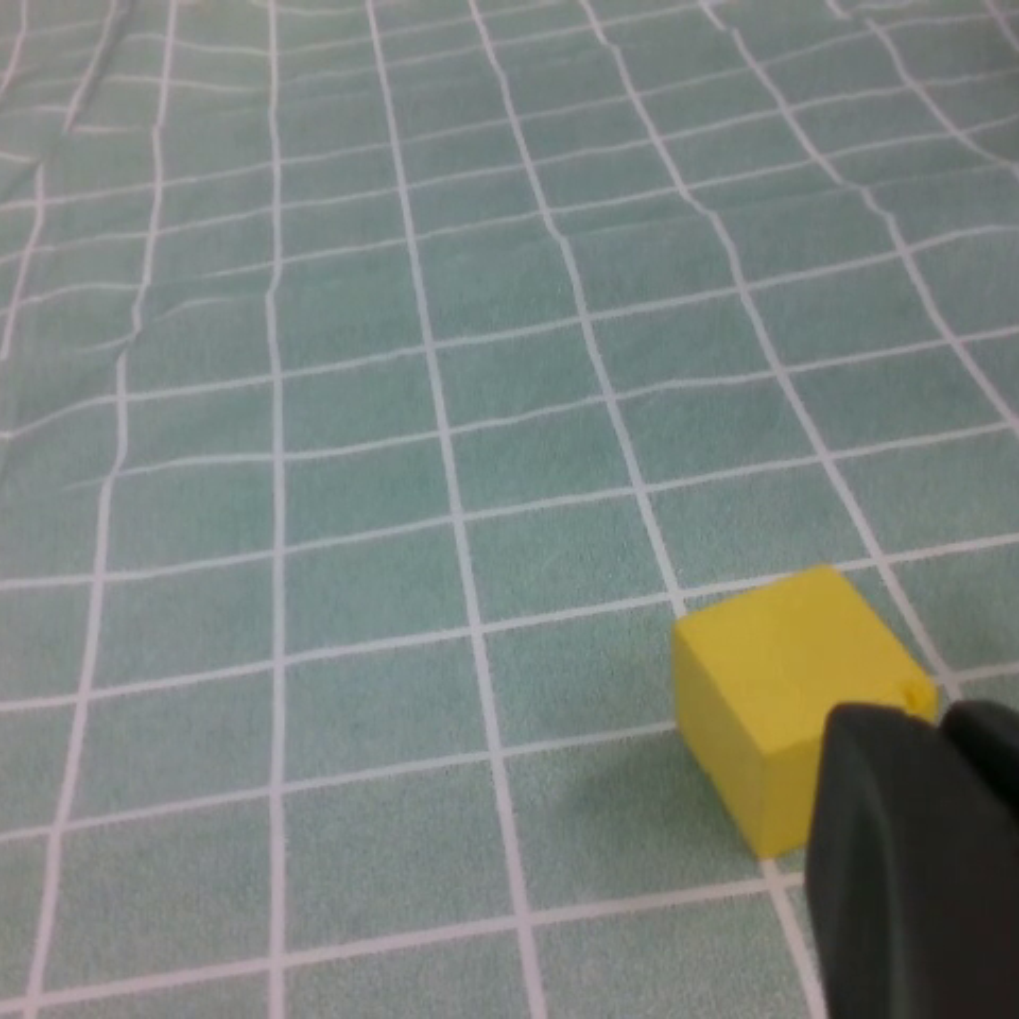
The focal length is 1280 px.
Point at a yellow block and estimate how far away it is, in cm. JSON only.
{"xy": [765, 659], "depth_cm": 23.4}
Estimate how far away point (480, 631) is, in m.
0.302
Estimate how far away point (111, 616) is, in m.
0.325
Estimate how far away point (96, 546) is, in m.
0.346
